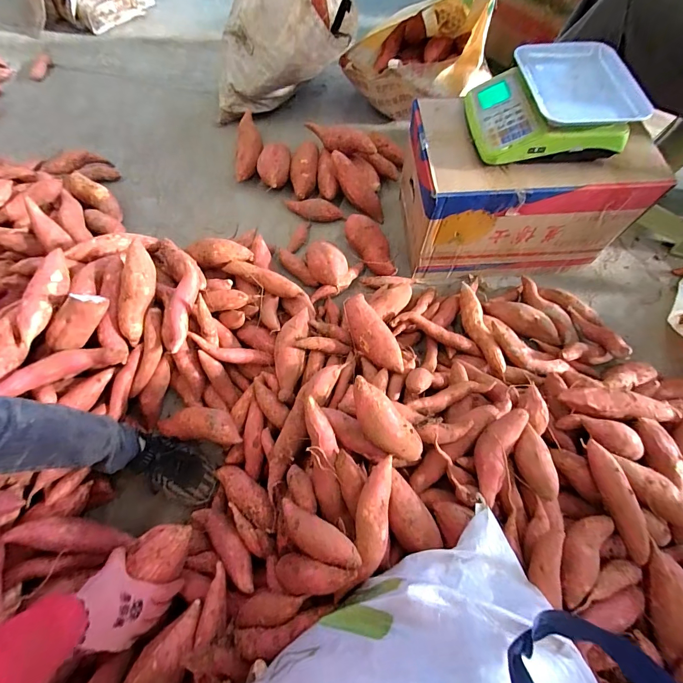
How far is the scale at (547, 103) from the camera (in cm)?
63.2
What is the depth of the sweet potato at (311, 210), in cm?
95.4
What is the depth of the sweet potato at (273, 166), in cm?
98.9
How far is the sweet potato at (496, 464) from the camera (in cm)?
52.8
